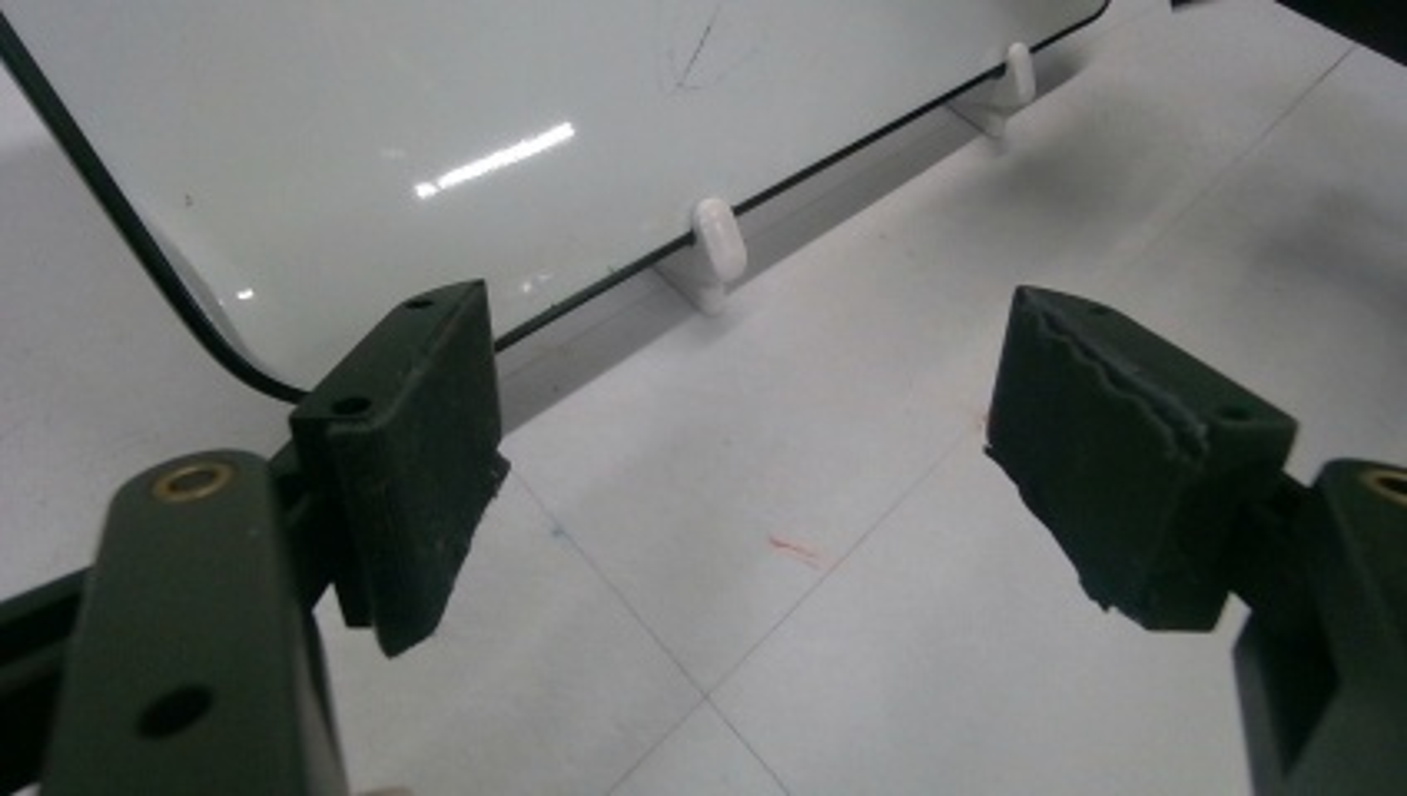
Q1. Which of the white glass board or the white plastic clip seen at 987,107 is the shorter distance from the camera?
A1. white glass board

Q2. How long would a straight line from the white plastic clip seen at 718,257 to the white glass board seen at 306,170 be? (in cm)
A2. 9.9

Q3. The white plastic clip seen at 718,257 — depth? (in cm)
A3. 19.4

